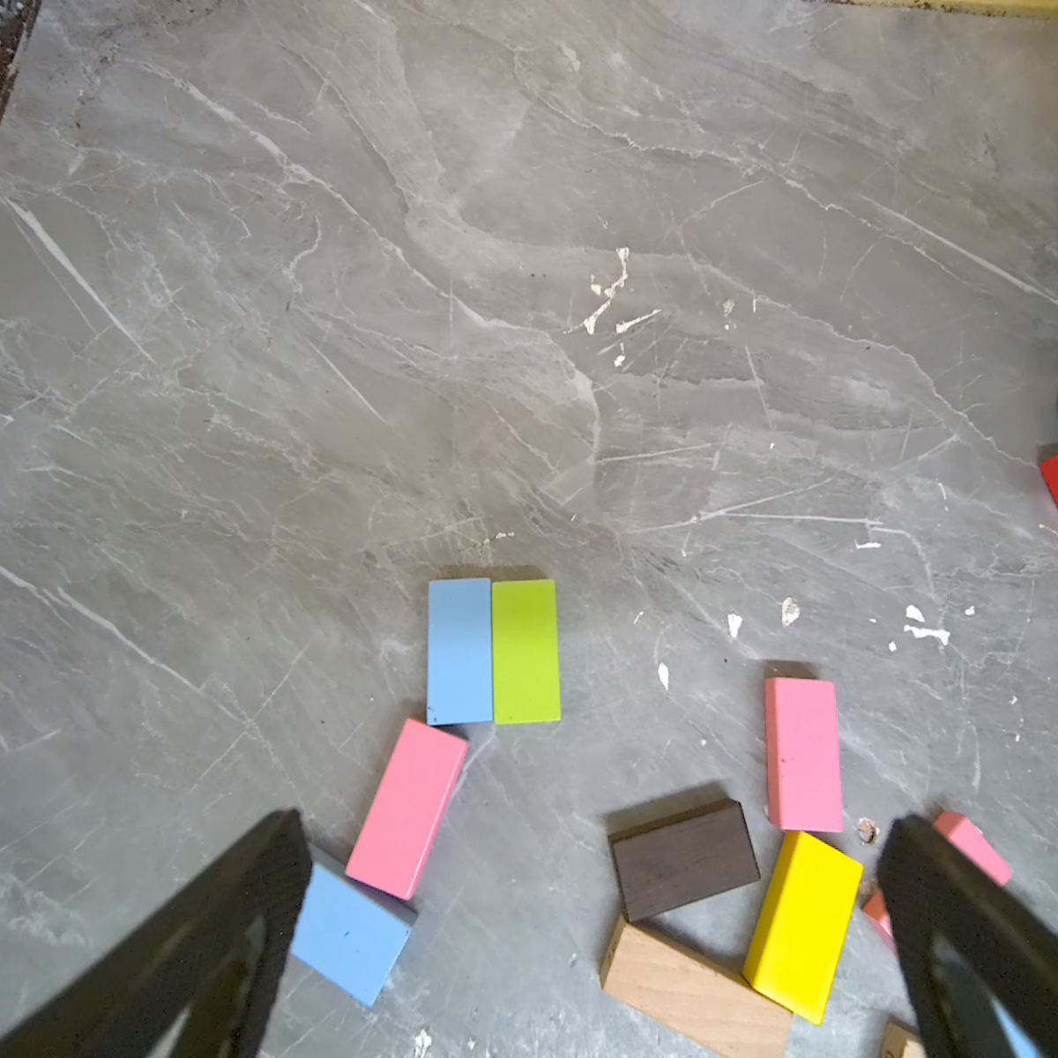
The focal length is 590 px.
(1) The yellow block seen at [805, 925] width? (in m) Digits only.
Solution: 0.036
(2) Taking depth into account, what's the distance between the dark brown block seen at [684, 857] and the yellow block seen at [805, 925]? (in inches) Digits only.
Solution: 2.2
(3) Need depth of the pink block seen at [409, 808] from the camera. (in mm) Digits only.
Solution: 248
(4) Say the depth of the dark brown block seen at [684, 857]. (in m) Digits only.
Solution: 0.252
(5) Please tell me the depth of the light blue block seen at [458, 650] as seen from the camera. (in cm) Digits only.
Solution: 26.8
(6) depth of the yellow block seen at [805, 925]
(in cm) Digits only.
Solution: 24.8
